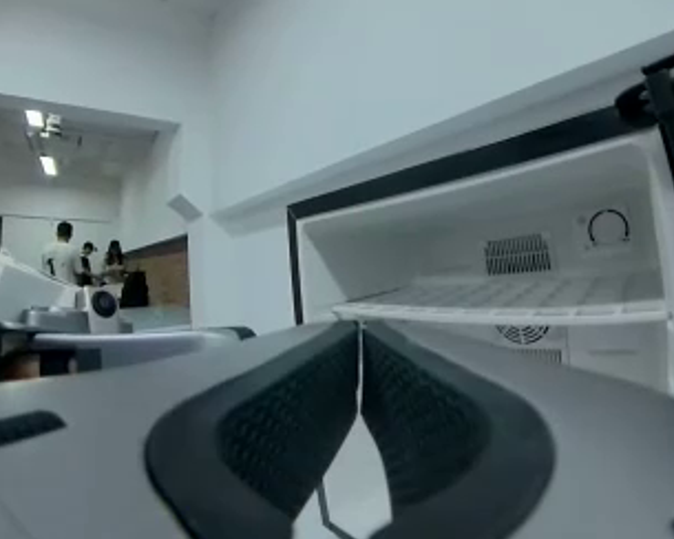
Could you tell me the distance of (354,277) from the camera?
18.52 inches

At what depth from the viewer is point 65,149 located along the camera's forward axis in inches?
144.77

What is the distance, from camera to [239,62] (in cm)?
175.7

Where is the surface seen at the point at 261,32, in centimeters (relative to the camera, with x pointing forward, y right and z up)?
(154.4, -45.2, 129.8)

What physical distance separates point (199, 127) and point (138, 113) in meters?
0.445

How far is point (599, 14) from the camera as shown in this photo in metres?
0.455

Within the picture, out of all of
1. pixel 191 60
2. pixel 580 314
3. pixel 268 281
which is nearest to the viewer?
pixel 580 314

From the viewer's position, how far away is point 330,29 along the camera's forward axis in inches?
43.62

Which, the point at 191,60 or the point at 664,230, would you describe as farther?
the point at 191,60

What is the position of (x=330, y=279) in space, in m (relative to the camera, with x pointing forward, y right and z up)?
(0.447, -0.009, -0.013)

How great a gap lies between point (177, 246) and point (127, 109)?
4.172ft

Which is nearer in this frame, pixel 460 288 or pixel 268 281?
pixel 460 288

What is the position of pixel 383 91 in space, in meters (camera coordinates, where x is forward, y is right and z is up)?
(0.953, 0.147, 0.558)

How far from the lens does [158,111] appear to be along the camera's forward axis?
202.4 cm

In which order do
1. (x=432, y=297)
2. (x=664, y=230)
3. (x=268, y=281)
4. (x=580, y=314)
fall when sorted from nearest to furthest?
1. (x=664, y=230)
2. (x=580, y=314)
3. (x=432, y=297)
4. (x=268, y=281)

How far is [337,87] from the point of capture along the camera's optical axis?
1.117 meters

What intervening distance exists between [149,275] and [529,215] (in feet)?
13.413

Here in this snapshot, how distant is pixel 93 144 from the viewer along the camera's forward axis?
3.715 metres

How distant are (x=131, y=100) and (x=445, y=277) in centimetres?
237.2

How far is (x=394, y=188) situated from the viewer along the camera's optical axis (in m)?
0.297

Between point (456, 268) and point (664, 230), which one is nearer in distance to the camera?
point (664, 230)

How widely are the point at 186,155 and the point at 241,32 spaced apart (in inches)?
36.40

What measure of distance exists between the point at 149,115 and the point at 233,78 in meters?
0.682
